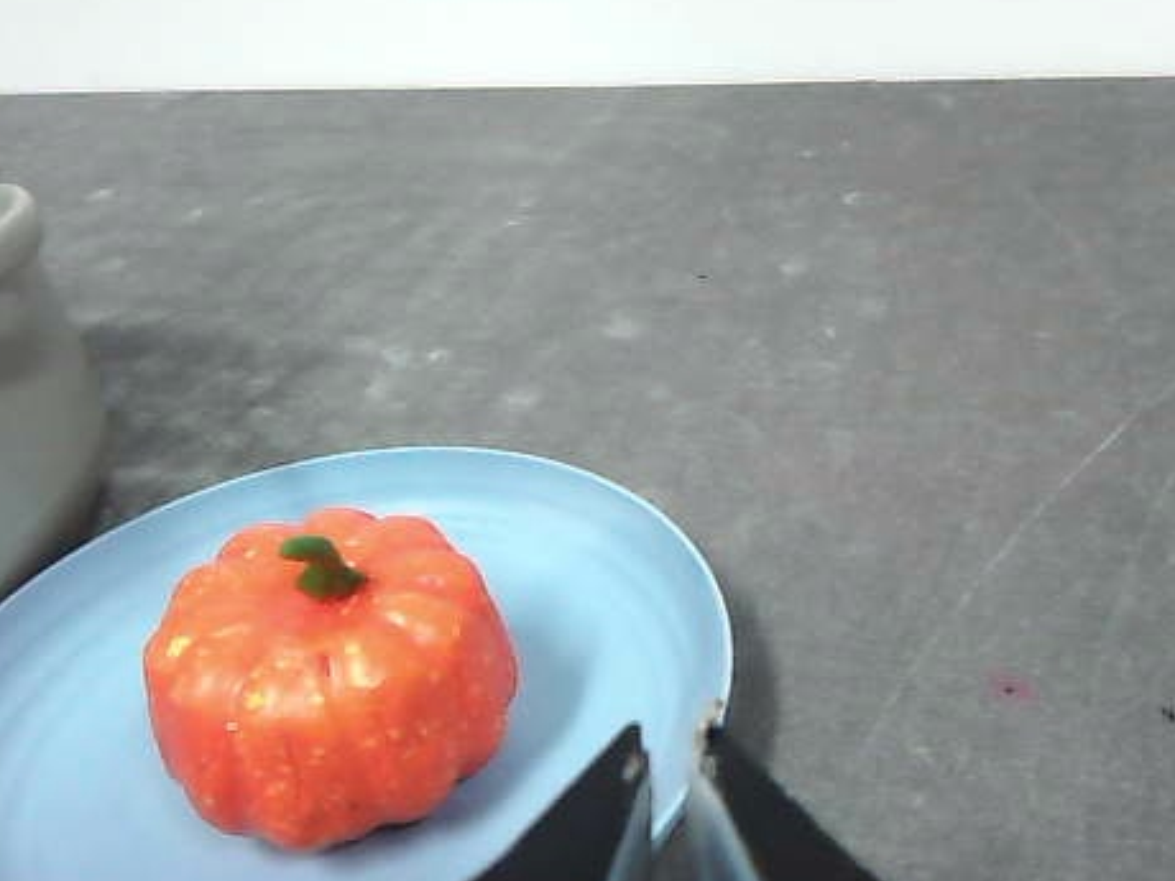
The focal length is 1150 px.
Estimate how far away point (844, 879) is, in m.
0.092
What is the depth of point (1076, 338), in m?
0.431
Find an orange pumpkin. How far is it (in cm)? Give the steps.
Position in the image: (330, 667)
Edges: (155, 727), (501, 621)
Size in pixels = √((501 − 155)² + (727 − 621)²) = 362 px
True size ≈ 7.5 cm
Distance from the camera = focal length × true size / size in pixels = 1150 × 7.5 / 362 = 23.8 cm
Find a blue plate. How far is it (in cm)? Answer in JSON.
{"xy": [34, 851], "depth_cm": 26.6}
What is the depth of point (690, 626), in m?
0.297
